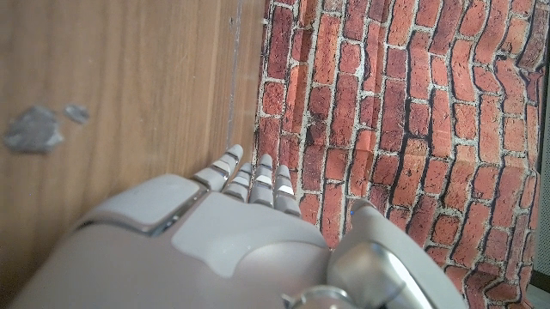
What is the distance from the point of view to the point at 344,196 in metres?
0.563

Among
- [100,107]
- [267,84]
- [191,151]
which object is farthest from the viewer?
[267,84]

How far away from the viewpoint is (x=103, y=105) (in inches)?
3.01

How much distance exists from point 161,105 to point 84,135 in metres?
0.050

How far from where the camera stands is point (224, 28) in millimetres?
213

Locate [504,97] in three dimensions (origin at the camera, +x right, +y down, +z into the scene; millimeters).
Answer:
(639, -167, 539)

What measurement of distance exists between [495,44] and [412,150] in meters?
0.395

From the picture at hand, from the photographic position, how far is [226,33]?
22.0cm

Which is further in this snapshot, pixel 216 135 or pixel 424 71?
pixel 424 71

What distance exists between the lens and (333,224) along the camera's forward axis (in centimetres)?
55.8

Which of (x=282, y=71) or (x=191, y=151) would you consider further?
(x=282, y=71)

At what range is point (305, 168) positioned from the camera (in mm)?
554

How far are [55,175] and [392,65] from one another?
0.676 metres

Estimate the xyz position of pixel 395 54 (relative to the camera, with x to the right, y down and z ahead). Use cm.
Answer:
(33.7, -28.4, 54.9)

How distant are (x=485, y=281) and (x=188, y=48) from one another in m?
0.908

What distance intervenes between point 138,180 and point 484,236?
0.820 meters

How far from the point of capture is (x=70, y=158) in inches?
2.60

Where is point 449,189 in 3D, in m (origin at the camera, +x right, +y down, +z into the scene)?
(0.479, 0.073, 0.536)

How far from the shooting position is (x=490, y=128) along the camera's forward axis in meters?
0.531

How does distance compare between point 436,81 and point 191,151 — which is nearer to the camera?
point 191,151

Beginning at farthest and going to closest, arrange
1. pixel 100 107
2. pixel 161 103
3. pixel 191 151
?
pixel 191 151, pixel 161 103, pixel 100 107

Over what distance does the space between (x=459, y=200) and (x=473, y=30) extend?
0.455 metres

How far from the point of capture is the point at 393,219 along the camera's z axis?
0.578m
